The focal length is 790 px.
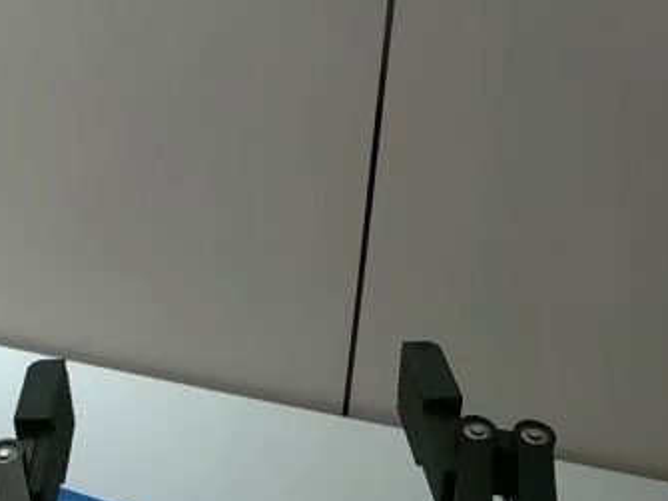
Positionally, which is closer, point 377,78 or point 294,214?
point 377,78

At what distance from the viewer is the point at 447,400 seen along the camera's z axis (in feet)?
0.550

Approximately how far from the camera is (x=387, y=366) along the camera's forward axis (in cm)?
58.7

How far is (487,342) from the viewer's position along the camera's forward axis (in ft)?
1.860

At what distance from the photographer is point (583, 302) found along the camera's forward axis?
54.2cm

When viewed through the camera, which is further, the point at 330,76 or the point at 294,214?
the point at 294,214

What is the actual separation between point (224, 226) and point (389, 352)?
14.8 cm

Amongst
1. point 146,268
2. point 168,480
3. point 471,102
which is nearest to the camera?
point 471,102

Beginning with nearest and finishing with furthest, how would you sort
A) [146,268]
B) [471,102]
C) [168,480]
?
1. [471,102]
2. [168,480]
3. [146,268]

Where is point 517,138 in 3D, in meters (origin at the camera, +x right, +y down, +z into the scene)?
(0.111, -0.069, 0.498)

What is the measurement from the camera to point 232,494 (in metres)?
0.525

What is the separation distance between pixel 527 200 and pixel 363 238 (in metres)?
0.107

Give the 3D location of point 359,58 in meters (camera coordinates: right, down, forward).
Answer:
(0.016, -0.119, 0.489)

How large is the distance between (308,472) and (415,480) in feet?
0.237

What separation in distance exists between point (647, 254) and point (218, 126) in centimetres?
28.1

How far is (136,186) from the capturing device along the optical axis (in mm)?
549

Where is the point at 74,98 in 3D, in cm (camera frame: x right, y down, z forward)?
(-18.0, -10.5, 52.4)

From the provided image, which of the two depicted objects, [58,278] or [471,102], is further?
[58,278]

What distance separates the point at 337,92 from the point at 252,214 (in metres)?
0.107

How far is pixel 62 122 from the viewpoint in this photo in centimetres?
53.3

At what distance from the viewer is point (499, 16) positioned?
0.466 metres

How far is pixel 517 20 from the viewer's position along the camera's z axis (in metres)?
0.466

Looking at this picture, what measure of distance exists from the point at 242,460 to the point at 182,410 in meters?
0.065
